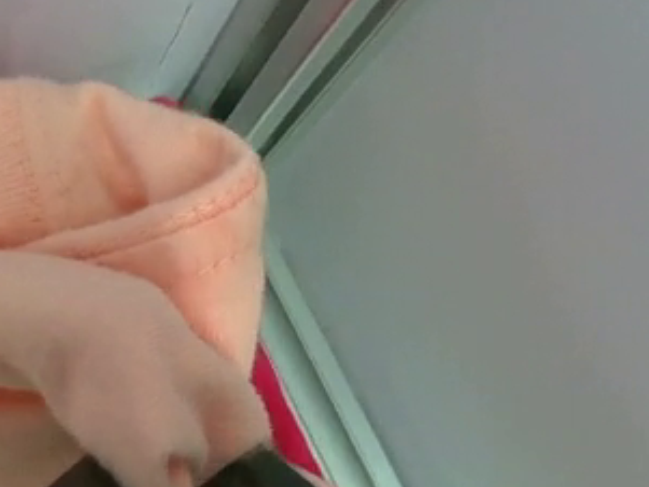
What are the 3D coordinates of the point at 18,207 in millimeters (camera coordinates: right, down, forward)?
(-51, -6, 136)

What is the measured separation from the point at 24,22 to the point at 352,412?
168mm

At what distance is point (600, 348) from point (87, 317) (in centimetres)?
13.1

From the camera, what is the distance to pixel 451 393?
0.25m

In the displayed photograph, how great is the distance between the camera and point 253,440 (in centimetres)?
10.3

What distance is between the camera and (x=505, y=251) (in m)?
0.21

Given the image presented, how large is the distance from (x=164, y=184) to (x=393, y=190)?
11.5cm

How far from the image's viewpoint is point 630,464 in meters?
0.20

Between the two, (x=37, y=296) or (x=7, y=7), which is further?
(x=7, y=7)

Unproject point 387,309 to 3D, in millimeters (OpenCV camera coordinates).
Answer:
(18, 20, 264)

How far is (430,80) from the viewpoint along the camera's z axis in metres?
0.22

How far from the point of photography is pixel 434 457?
0.27 m

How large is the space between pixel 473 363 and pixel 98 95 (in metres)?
0.14

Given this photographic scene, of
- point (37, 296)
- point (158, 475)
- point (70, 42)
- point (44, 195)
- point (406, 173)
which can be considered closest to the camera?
point (158, 475)

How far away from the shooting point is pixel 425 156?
0.744 ft

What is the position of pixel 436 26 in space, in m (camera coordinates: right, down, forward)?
(0.026, -0.051, 0.209)

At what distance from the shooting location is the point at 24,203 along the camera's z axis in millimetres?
136

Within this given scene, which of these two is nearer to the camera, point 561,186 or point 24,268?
point 24,268

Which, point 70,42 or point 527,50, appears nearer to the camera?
point 527,50

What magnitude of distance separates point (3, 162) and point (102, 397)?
0.182ft

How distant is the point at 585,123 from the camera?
0.18 meters

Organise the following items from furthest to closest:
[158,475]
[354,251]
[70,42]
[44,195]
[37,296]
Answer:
[354,251]
[70,42]
[44,195]
[37,296]
[158,475]

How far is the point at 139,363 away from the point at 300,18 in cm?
14.6
